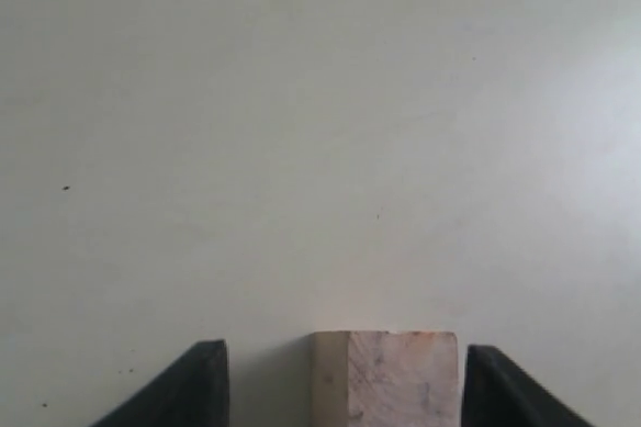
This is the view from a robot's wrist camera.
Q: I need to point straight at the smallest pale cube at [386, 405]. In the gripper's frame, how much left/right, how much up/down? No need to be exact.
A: The alignment correction needed for the smallest pale cube at [386, 405] in the gripper frame is 1cm to the right and 4cm down.
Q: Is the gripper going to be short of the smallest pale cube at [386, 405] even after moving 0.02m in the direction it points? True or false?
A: True
